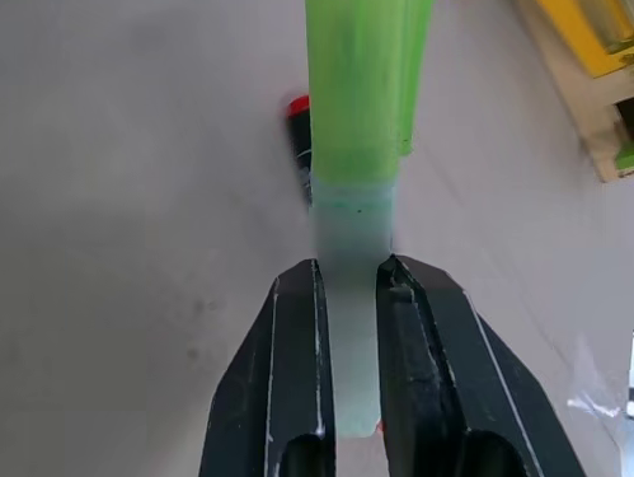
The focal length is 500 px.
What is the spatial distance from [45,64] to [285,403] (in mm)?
105

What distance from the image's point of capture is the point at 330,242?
0.304 ft

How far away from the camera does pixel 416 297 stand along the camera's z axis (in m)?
0.08

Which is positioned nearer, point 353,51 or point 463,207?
point 353,51

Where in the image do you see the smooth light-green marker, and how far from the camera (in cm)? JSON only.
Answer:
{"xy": [357, 88], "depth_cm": 7.9}

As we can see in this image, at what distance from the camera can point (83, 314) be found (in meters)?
0.11

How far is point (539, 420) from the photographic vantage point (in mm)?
62

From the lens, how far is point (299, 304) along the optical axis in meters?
0.08

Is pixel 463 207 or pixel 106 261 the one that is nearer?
pixel 106 261

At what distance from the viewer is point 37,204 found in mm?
110

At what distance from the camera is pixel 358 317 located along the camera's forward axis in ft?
0.32

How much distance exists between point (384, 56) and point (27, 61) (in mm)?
89

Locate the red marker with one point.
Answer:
(300, 132)

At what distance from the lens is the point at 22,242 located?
10.5 centimetres

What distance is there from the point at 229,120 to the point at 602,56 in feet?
1.06

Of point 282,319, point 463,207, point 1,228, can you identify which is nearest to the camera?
point 282,319

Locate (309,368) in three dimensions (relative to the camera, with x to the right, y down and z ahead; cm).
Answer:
(-0.1, 1.7, 6.4)

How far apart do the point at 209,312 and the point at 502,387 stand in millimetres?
90

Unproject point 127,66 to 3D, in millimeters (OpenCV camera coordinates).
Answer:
(-52, -47, 135)
